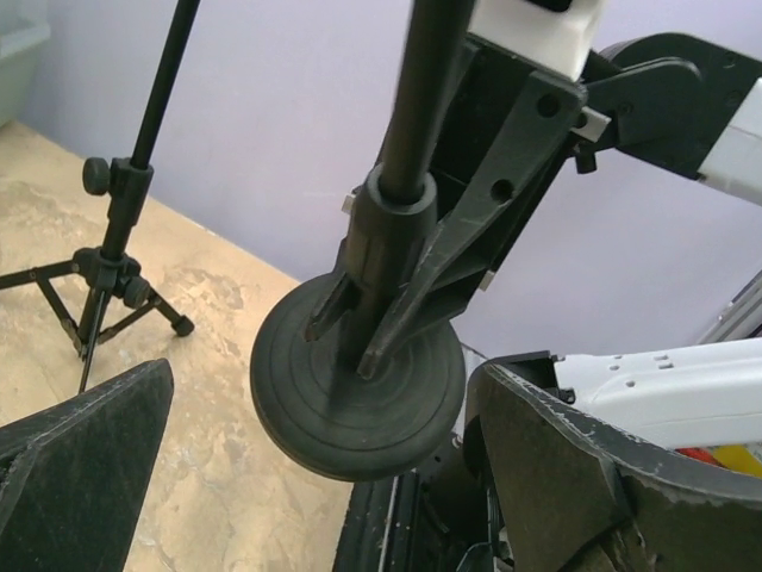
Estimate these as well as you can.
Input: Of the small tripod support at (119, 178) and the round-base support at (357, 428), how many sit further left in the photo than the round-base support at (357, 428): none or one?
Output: one
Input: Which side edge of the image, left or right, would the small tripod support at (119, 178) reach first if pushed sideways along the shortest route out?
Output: left
